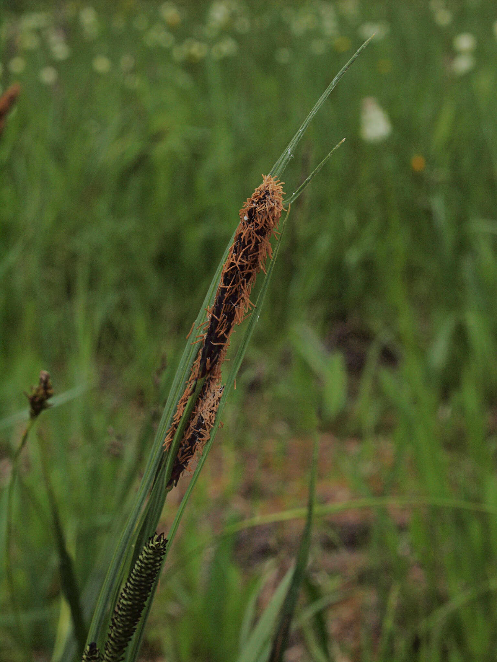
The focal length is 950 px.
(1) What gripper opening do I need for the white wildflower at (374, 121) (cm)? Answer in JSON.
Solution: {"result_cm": 1.9}
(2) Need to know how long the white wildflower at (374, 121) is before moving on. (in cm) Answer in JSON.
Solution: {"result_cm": 3.1}
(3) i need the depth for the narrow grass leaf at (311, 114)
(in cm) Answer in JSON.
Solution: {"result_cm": 11.6}
